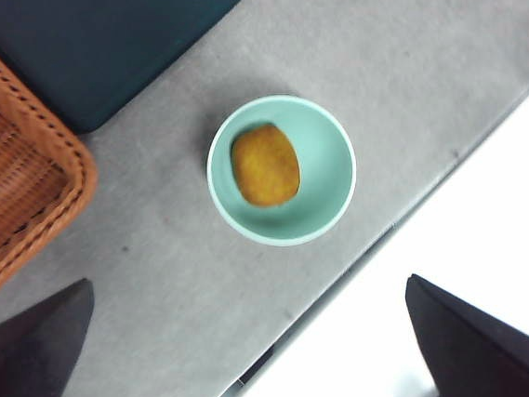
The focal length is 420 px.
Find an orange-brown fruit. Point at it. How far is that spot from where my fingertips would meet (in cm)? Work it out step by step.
Where the fingertips would meet: at (254, 287), depth ~ 12.3 cm
Orange-brown fruit: at (265, 164), depth ~ 34.9 cm
Ahead = object depth - fingertip depth = 34.9 - 12.3 = 22.6 cm
Right of the fingertips ~ 1.1 cm
Down from the fingertips ~ -4.8 cm
Straight-line distance = sqrt(ahead**2 + right**2 + down**2) = sqrt(22.6**2 + 1.1**2 + (-4.8)**2) = 23.1 cm
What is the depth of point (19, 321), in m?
0.095
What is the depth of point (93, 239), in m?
0.379
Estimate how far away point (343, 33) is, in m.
0.409
